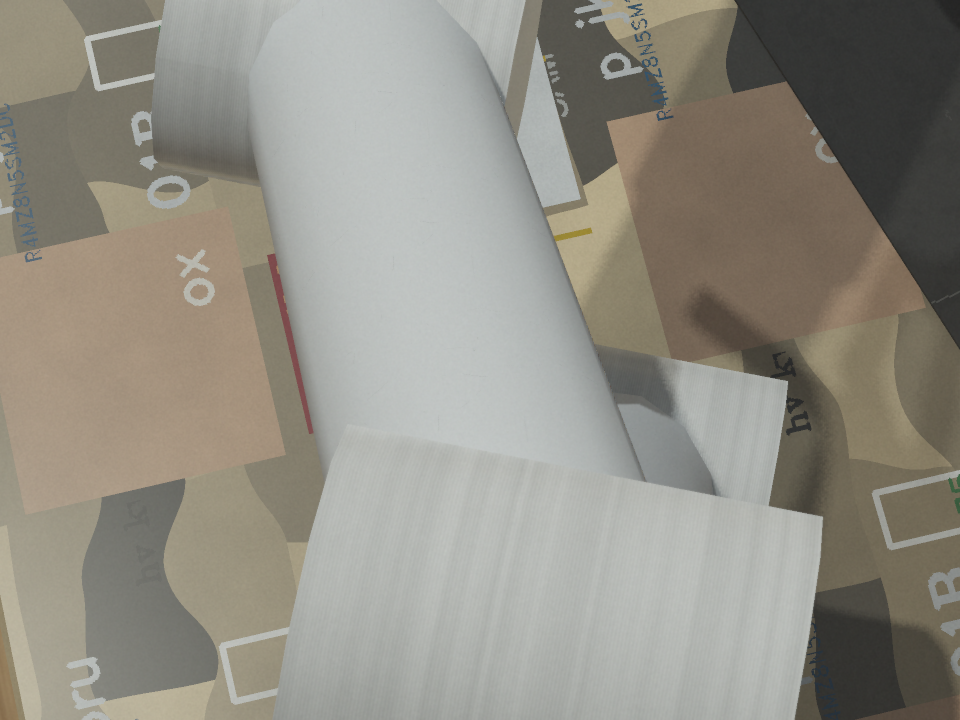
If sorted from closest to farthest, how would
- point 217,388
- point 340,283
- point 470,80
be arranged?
point 340,283, point 470,80, point 217,388

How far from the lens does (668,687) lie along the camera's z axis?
0.50 metres

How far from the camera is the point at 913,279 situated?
985 mm

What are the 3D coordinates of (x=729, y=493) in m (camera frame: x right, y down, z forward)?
(0.058, 0.031, 0.772)

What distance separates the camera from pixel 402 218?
622 millimetres

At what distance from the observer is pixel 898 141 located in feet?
3.27

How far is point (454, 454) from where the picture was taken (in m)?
0.53

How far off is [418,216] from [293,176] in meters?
0.05

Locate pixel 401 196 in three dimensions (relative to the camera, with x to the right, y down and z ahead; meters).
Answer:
(-0.015, -0.031, 0.630)

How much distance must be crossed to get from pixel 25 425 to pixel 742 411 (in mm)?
271

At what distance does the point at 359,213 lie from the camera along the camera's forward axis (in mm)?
631

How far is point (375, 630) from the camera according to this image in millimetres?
501

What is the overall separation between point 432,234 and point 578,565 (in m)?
0.12

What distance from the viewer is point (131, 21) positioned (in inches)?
39.77

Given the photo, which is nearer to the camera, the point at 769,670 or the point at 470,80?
the point at 769,670

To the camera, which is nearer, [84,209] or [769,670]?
[769,670]

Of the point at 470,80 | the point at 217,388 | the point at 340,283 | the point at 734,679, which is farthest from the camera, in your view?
the point at 217,388

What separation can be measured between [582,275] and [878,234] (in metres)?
0.09

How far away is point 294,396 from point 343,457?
0.46 metres

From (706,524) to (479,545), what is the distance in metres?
0.04

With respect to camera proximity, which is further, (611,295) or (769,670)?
(611,295)

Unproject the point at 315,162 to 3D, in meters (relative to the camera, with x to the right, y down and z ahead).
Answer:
(-0.033, -0.040, 0.659)

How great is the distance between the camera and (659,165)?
996mm
